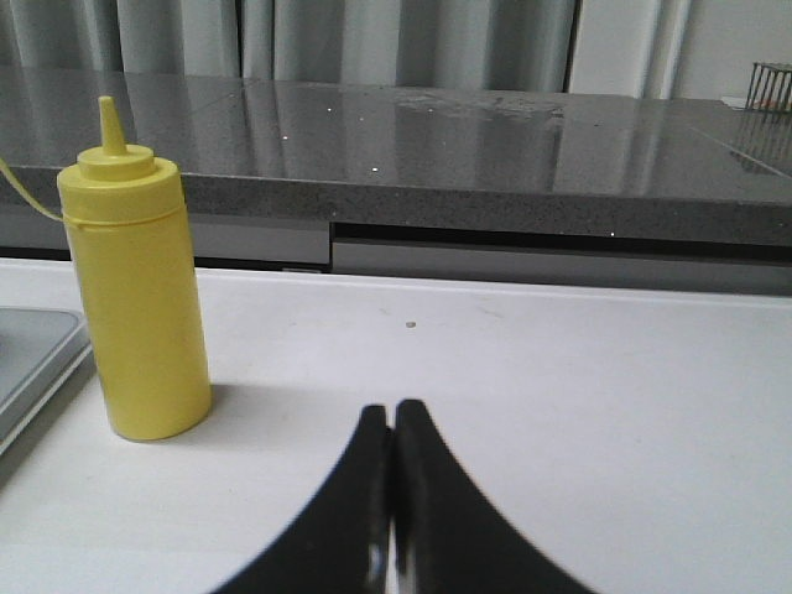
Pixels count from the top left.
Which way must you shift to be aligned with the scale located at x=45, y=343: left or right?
Left

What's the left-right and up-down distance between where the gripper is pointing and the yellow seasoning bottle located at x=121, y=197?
13.9 centimetres left, then 0.3 centimetres up

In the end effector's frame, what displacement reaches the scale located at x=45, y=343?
23.3 centimetres left, then 10.9 centimetres down, then 26.6 centimetres forward

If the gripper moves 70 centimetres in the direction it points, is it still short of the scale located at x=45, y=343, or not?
No

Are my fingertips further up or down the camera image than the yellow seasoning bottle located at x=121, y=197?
Down

